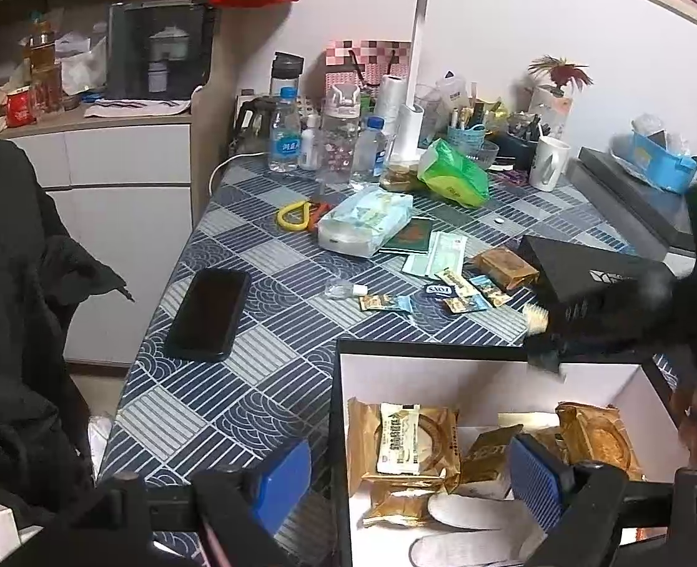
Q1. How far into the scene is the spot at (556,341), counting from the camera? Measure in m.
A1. About 0.261 metres.

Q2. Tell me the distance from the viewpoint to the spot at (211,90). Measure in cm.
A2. About 96.7 centimetres.

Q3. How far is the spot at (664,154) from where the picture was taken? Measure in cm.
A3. About 103.8 centimetres.

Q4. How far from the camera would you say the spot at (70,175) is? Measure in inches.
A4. About 36.6 inches.

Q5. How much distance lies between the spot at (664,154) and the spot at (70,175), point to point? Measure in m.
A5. About 1.513 metres.

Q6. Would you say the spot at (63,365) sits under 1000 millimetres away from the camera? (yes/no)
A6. Yes.

